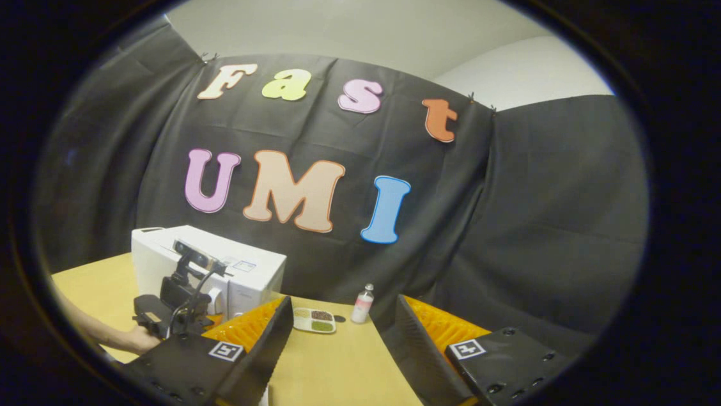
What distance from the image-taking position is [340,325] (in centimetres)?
62.3

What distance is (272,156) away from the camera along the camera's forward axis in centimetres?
76.0

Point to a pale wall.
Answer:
(382, 29)

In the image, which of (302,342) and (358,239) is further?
(358,239)

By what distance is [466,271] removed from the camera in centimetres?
75.5

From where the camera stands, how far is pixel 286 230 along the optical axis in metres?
0.764

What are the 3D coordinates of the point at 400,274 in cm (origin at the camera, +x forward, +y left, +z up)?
(84.8, -18.4, -36.0)

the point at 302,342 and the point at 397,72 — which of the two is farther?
the point at 397,72

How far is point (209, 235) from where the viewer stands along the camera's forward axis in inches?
23.03

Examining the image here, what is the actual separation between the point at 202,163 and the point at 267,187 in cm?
35.2

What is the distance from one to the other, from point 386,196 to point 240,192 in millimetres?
609

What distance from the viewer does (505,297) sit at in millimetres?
523

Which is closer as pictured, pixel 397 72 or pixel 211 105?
pixel 211 105

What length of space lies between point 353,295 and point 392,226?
38.0cm

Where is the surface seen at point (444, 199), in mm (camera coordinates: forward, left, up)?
(857, -377, 19)

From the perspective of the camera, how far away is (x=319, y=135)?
80.3 cm

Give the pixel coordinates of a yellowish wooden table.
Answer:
(331, 368)

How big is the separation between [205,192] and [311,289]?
675 mm

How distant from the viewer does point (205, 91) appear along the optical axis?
68.4cm
